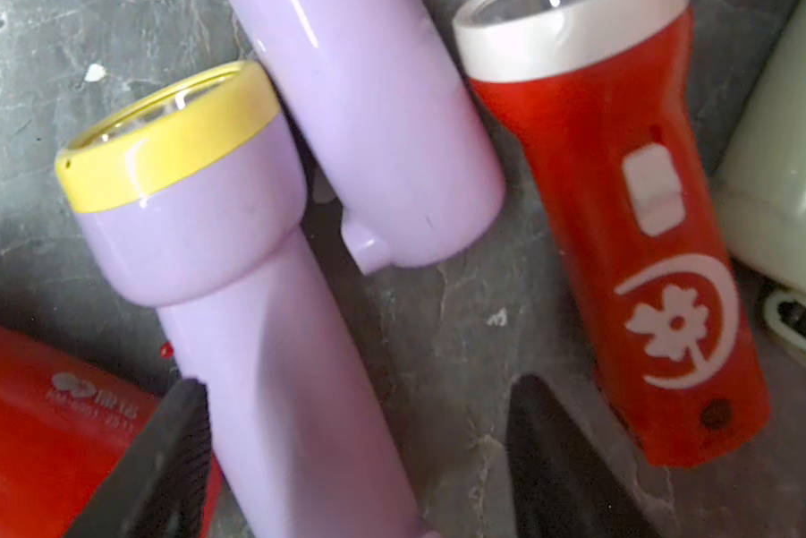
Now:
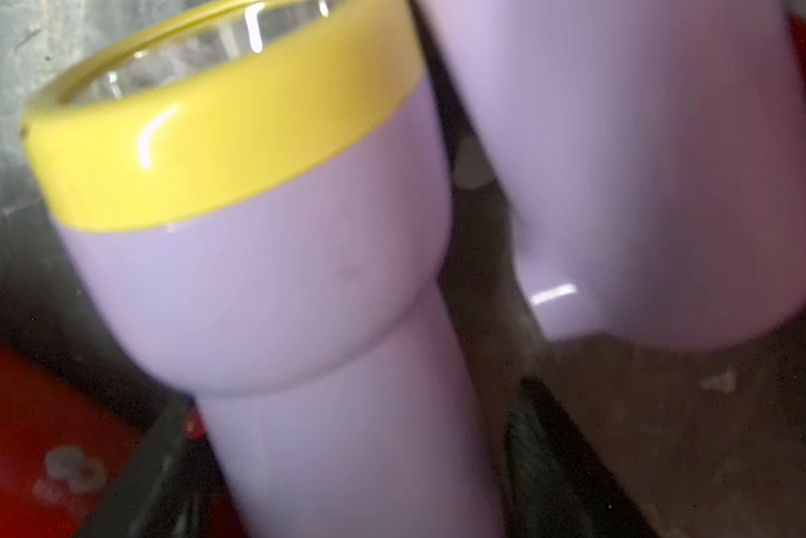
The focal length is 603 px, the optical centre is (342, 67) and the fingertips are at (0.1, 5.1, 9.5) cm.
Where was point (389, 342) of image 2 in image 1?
[277, 261]
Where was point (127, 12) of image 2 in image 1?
[94, 104]
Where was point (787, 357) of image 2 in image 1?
[535, 296]
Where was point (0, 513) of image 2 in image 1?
[21, 419]
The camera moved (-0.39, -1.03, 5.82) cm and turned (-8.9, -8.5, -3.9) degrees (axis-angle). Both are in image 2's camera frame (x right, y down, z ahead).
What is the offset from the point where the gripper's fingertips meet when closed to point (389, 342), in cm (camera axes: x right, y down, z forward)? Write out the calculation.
Match in image 1: (277, 261)
Lens distortion: small
Corrected for the turn = (277, 261) rotated by (8.9, 8.5, 3.9) degrees = (358, 159)
Parallax in y = 159 − 342 = -183 px
Pixels from centre = 159 − 67 = 92 px
Depth = (focal length × move down − pixels from centre × move ahead) ÷ parallax = (603 × (-1.03) − 92 × 5.82) ÷ (-183) = (-621.09 − 535.44) ÷ (-183) = -1156.53 ÷ (-183) = 6.3 cm
Right of the camera ≈ 0.5 cm
Down from the camera ≈ 2.7 cm
Offset = (right, down, depth) − fingertips = (0.5, 2.7, 6.3) − (0.1, 5.1, 9.5) = (0.4, -2.4, -3.2) cm
If I closed now, would that point be between the fingertips? no
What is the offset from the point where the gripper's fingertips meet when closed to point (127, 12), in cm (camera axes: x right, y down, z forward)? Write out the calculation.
Match in image 1: (94, 104)
Lens distortion: small
Corrected for the turn = (94, 104) rotated by (8.9, 8.5, 3.9) degrees = (194, -3)
Parallax in x = 194 − 127 = 67 px
Pixels from centre = 194 − 342 = -148 px
Depth = (focal length × move right − pixels from centre × move ahead) ÷ parallax = (603 × (-0.39) − (-148) × 5.82) ÷ 67 = (-235.17 − (-861.36)) ÷ 67 = 626.19 ÷ 67 = 9.3 cm
Right of the camera = (x − centre x) × depth ÷ focal length = (127 − 342) × 9.3 ÷ 603 = -3.3 cm
Down from the camera = (y − centre y) × depth ÷ focal length = (12 − 67) × 9.3 ÷ 603 = -0.8 cm
Offset = (right, down, depth) − fingertips = (-3.3, -0.8, 9.3) − (0.1, 5.1, 9.5) = (-3.4, -5.9, -0.2) cm
If I closed now, would that point be between the fingertips? no
